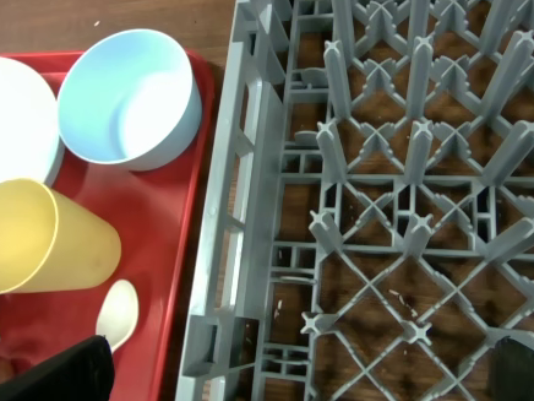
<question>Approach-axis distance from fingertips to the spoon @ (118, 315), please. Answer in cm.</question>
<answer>17.8 centimetres.</answer>
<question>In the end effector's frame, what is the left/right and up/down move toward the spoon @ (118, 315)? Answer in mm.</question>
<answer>146 millimetres left, then 134 millimetres down.</answer>
